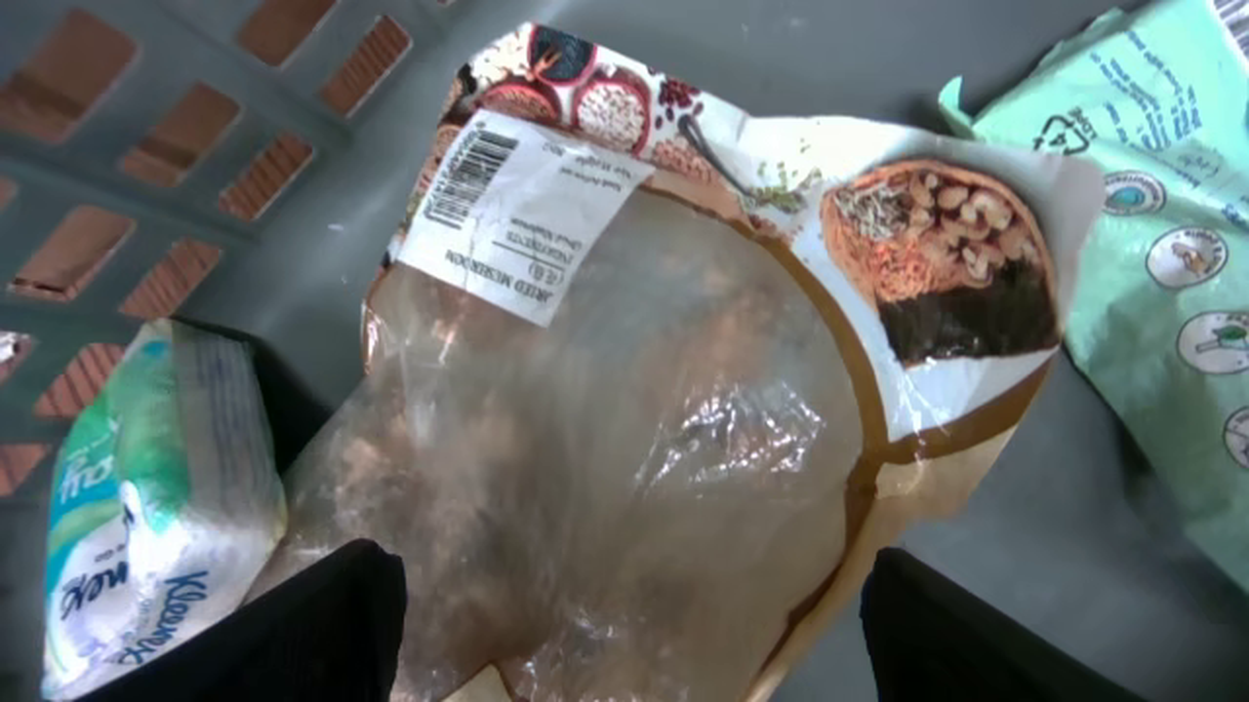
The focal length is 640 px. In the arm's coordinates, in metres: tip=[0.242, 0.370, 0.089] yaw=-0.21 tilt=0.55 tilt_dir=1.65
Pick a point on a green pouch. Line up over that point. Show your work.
Green pouch: pixel (1152, 254)
Spot straight below the gripper: (634, 552)
Gap right in the image ~ 0.098 m
Gap up in the image ~ 0.057 m
Image right, in the arm's axes = (cos(yaw), sin(yaw)) = (cos(-0.21), sin(-0.21)) = (0.978, -0.208)
Image up, in the arm's axes = (-sin(yaw), cos(yaw)) = (0.208, 0.978)
Move = gap right * image right + gap up * image up = 0.098 * (0.978, -0.208) + 0.057 * (0.208, 0.978) = (0.108, 0.035) m
Goal = tip + move = (0.242, 0.370) + (0.108, 0.035) = (0.350, 0.405) m
Distance to move = sqrt(0.108**2 + 0.035**2) = 0.114 m
Lined up to begin with (within 0.02 m)? 0.114 >= 0.02, so no
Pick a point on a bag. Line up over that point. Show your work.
Bag: pixel (644, 429)
Spot straight below the gripper: (634, 552)
Gap right in the image ~ 0.001 m
Gap up in the image ~ 0.022 m
Image right, in the arm's axes = (cos(yaw), sin(yaw)) = (cos(-0.21), sin(-0.21)) = (0.978, -0.208)
Image up, in the arm's axes = (-sin(yaw), cos(yaw)) = (0.208, 0.978)
Move = gap right * image right + gap up * image up = 0.001 * (0.978, -0.208) + 0.022 * (0.208, 0.978) = (0.006, 0.021) m
Goal = tip + move = (0.242, 0.370) + (0.006, 0.021) = (0.248, 0.391) m
Distance to move = sqrt(0.006**2 + 0.021**2) = 0.022 m
Lined up to begin with (within 0.02 m)? 0.022 >= 0.02, so no
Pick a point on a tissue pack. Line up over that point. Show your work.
Tissue pack: pixel (147, 506)
Spot straight below the gripper: (634, 552)
Gap right in the image ~ -0.094 m
Gap up in the image ~ 0.005 m
Image right, in the arm's axes = (cos(yaw), sin(yaw)) = (cos(-0.21), sin(-0.21)) = (0.978, -0.208)
Image up, in the arm's axes = (-sin(yaw), cos(yaw)) = (0.208, 0.978)
Move = gap right * image right + gap up * image up = -0.094 * (0.978, -0.208) + 0.005 * (0.208, 0.978) = (-0.091, 0.024) m
Goal = tip + move = (0.242, 0.370) + (-0.091, 0.024) = (0.151, 0.394) m
Distance to move = sqrt((-0.091)**2 + 0.024**2) = 0.094 m
Lined up to begin with (within 0.02 m)? 0.094 >= 0.02, so no
